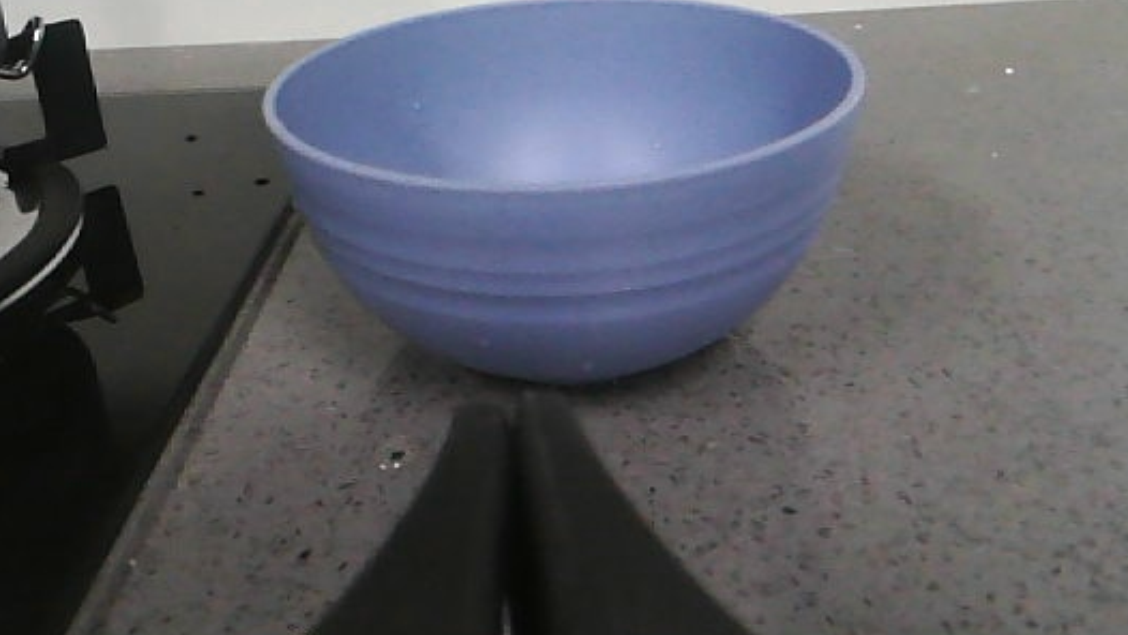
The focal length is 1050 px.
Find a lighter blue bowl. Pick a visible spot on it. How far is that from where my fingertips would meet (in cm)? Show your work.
Where the fingertips would meet: pixel (524, 475), depth ~ 11.7 cm
Lighter blue bowl: pixel (565, 189), depth ~ 20.1 cm
Ahead = object depth - fingertip depth = 20.1 - 11.7 = 8.4 cm
Right of the fingertips ~ 0.8 cm
Down from the fingertips ~ -3.2 cm
Straight-line distance = sqrt(ahead**2 + right**2 + down**2) = sqrt(8.4**2 + 0.8**2 + (-3.2)**2) = 9.0 cm
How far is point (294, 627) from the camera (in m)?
0.201
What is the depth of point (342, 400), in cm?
26.8
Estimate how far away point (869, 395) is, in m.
0.256
